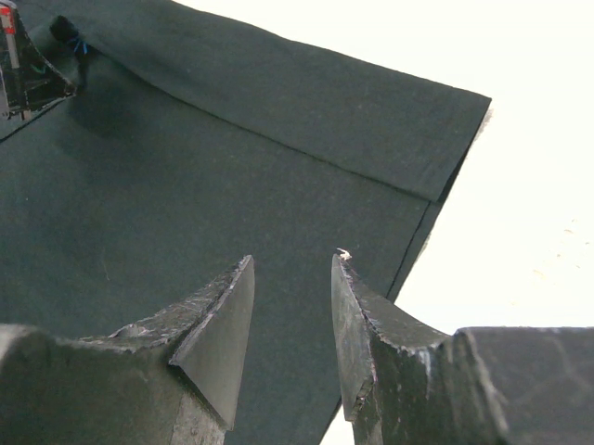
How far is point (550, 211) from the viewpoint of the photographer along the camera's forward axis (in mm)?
278

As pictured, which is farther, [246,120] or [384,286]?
[246,120]

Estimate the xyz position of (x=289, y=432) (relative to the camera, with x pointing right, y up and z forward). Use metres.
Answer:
(-0.013, -0.178, 0.304)

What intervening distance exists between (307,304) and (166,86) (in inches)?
10.77

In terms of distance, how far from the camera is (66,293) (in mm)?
386

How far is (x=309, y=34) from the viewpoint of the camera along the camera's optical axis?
35.7cm

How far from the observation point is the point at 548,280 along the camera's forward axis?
0.891 feet

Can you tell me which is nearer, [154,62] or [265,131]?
[265,131]

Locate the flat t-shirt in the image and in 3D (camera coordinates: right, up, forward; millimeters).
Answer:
(186, 167), at (-119, 54, 368)

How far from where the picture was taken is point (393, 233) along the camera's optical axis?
305mm

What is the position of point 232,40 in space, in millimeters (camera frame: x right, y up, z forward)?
(-74, 186, 375)

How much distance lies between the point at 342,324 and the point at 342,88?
27.3cm

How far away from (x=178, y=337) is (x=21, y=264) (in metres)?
0.450

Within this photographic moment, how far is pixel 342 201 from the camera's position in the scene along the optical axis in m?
0.321

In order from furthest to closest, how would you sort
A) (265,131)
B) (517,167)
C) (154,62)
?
1. (154,62)
2. (265,131)
3. (517,167)

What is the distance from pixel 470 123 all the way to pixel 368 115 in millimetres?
84

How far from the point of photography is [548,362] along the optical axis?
0.105 feet

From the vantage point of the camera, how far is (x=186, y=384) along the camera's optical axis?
0.069 metres
